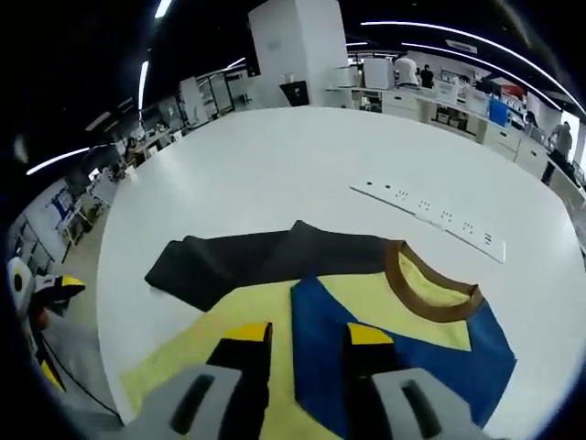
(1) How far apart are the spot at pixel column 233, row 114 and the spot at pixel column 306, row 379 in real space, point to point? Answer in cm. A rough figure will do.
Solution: Approx. 182 cm.
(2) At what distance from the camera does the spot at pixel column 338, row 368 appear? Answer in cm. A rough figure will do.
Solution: Approx. 14 cm.
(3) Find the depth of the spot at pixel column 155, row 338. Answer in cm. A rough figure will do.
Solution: Approx. 17 cm.
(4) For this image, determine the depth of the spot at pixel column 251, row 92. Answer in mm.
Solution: Approx. 2640 mm.
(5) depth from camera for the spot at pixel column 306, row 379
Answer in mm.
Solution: Approx. 135 mm.
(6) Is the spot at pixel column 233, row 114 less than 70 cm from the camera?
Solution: No.
